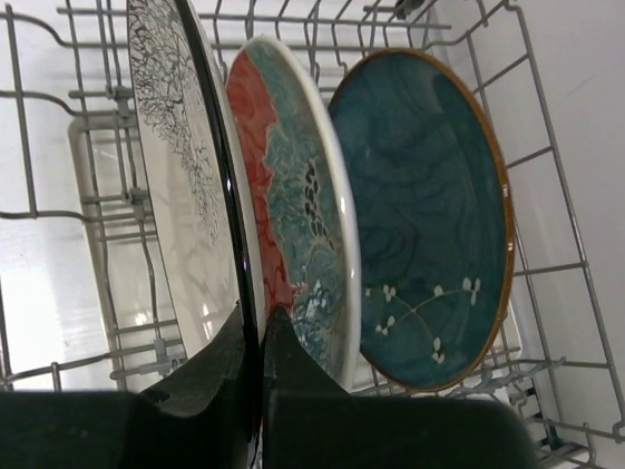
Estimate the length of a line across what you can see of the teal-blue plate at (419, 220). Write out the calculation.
True size ≈ 18.5 cm
Edges: (406, 49), (450, 385)
Size in pixels = √((450 - 406)² + (385 - 49)²) = 339 px
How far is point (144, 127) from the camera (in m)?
0.239
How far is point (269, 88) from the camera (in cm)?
23.0
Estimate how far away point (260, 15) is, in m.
0.410
